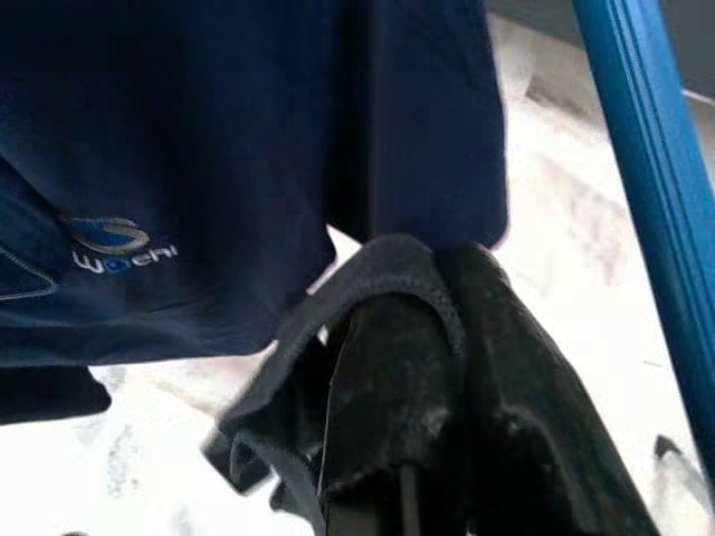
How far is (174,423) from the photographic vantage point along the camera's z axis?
67.6 cm

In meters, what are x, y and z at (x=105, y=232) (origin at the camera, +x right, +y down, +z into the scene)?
(-0.134, -0.016, 0.240)

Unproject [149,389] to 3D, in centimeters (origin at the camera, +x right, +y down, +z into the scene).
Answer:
(-31.9, 19.2, 68.8)

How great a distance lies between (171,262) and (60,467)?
0.566m

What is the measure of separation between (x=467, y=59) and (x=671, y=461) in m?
0.830

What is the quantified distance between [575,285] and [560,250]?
0.221 ft

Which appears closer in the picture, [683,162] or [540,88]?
[683,162]

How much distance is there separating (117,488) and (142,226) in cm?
57.3

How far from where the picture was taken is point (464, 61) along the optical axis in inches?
5.93

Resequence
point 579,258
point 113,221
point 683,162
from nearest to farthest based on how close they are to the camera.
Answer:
1. point 683,162
2. point 113,221
3. point 579,258

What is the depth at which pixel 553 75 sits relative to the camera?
36.86 inches

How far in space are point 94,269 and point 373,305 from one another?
0.808ft

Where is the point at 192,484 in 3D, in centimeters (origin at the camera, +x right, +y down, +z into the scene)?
(-24.0, 32.0, 65.4)

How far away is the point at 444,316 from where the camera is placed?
6.2cm

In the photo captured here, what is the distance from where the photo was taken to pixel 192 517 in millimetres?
641

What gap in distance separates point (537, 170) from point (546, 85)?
20.1cm

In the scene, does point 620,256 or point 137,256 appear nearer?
point 137,256

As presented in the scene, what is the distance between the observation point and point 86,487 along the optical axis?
0.642 m

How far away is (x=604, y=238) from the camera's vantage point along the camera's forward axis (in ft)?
2.740

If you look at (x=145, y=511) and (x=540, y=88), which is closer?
(x=145, y=511)

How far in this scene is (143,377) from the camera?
27.25 inches

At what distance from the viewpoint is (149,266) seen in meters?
0.271

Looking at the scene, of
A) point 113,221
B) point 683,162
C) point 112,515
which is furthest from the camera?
point 112,515
